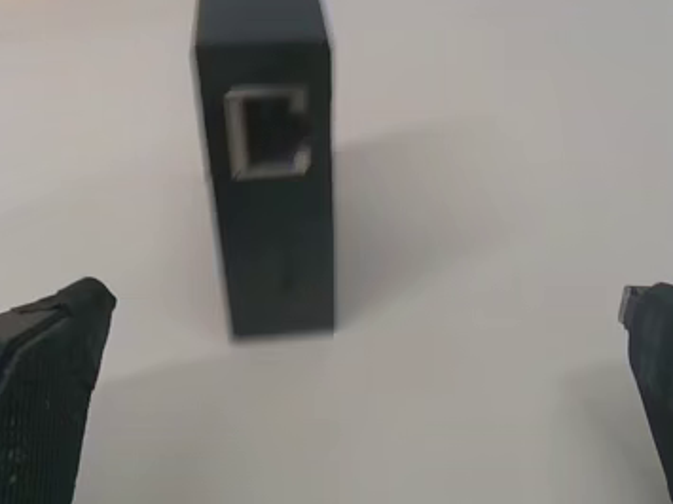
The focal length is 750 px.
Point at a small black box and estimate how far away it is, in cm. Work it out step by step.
Location: (262, 61)
Edges: (204, 139), (330, 137)
Span in pixels = √((330 - 204)² + (139 - 137)²) = 126 px
True span ≈ 1.9 cm
Distance = focal length × true span / span in pixels = 750 × 1.9 / 126 = 11.3 cm
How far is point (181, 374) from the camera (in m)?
0.131
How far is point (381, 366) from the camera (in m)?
0.130
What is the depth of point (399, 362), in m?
0.130
